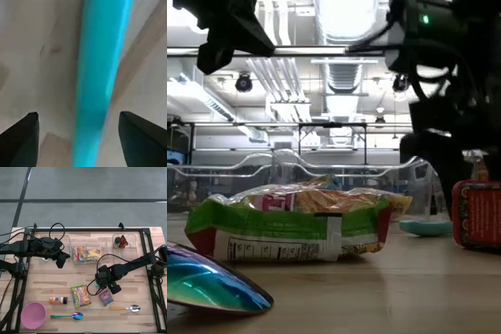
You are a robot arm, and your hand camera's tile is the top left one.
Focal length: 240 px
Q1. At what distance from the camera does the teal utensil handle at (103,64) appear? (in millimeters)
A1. 103 millimeters

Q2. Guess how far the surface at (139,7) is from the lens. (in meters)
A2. 0.111 meters

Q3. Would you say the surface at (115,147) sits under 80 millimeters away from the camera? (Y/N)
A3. N

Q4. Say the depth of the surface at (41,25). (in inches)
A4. 4.1 inches

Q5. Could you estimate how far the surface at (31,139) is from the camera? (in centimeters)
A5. 8.3 centimeters

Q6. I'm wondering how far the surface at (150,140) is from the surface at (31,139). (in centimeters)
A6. 4.2 centimeters

